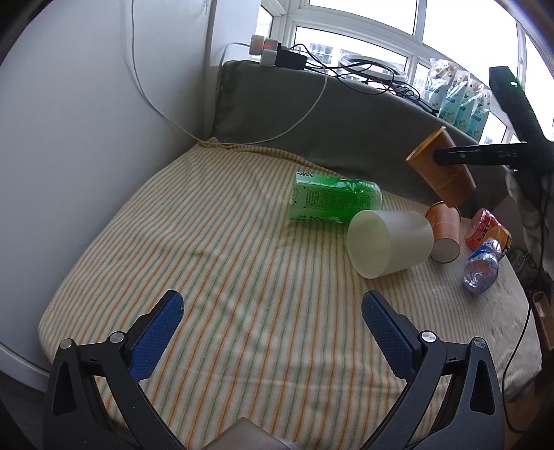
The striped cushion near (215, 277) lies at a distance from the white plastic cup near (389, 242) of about one hundred sixty-nine millimetres.
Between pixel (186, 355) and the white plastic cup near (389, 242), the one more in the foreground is pixel (186, 355).
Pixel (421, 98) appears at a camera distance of three hundred sixty-seven millimetres.
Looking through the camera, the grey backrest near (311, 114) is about three hundred eighty-eight millimetres away.
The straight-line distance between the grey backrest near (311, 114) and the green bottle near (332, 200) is two hundred forty-four millimetres.
